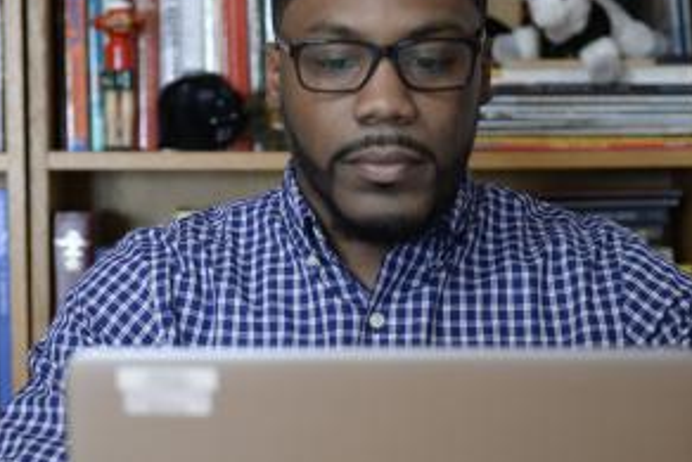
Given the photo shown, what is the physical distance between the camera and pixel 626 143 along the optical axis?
2.19 metres

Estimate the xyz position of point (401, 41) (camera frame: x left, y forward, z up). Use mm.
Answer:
(-54, 1618, 186)

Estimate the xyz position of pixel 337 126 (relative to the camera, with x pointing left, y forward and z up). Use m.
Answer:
(0.01, 1.61, 0.10)

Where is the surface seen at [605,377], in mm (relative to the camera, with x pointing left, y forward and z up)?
(-131, 830, -75)

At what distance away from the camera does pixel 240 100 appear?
7.25 feet

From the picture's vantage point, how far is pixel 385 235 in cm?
166

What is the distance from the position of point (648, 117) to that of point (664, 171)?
230mm

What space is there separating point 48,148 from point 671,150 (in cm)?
83

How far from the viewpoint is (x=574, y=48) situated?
226 centimetres

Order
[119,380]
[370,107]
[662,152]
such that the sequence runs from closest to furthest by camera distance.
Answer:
[119,380] → [370,107] → [662,152]

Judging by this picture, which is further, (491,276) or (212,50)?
(212,50)

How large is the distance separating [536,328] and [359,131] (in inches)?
11.8

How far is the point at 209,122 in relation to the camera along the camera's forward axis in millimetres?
2188

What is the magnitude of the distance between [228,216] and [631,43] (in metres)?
0.73

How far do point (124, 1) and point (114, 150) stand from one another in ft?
0.66

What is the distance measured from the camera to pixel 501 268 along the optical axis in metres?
1.74

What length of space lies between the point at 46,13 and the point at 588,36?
73 centimetres

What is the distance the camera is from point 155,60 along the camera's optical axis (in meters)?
2.24

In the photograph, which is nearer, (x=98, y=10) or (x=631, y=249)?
(x=631, y=249)

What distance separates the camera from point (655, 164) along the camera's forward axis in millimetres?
2183

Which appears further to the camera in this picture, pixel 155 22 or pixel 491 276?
pixel 155 22

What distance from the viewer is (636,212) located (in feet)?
7.48

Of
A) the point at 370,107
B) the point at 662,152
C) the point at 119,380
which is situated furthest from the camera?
the point at 662,152
